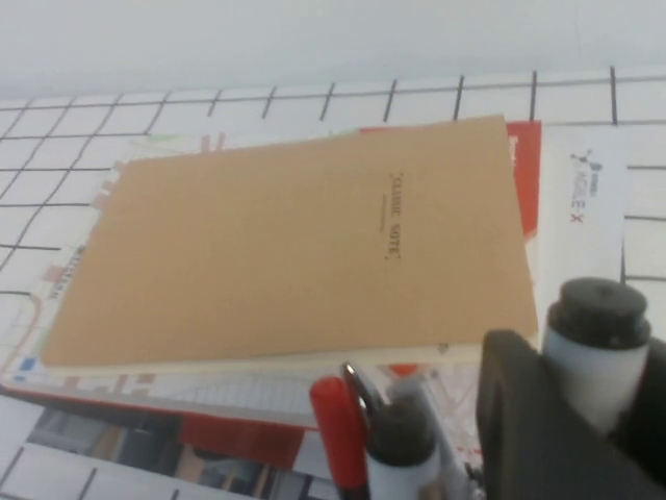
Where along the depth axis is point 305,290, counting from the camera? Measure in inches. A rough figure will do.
approximately 11 in
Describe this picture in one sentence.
A tan notebook lies on top of some printed papers on a white surface with a black grid, with several pens or markers and part of a dark gripper in the foreground.
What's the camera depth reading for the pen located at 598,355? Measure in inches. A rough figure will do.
approximately 4 in
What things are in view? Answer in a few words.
Notebook, printed papers, pens or markers, gripper
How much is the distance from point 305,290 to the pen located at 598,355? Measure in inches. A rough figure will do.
approximately 7 in
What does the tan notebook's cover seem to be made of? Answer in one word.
Paper
